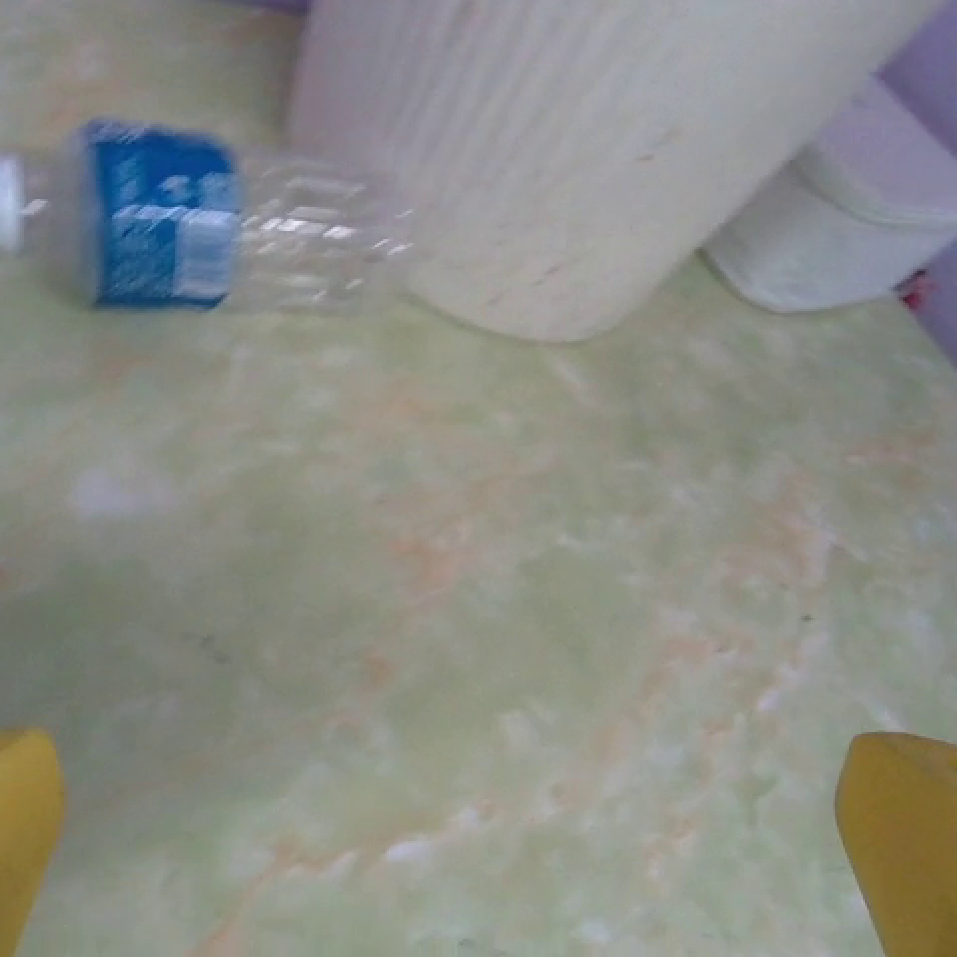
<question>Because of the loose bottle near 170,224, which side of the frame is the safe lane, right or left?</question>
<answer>right</answer>
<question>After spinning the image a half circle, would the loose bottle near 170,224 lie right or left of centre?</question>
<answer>right</answer>
